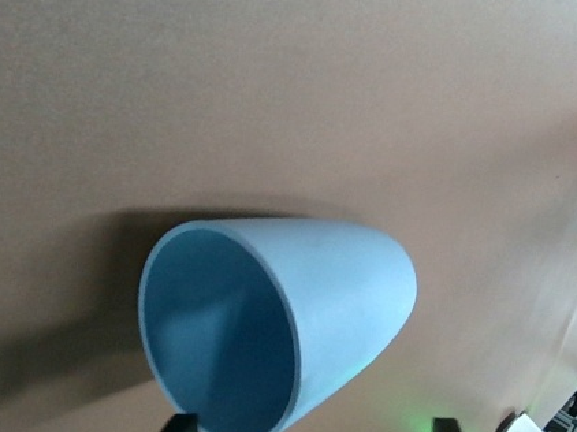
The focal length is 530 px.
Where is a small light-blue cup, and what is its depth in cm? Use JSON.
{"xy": [264, 313], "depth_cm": 23.6}
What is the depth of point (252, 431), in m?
0.184
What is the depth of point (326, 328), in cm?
17.6
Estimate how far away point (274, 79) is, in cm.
20.2
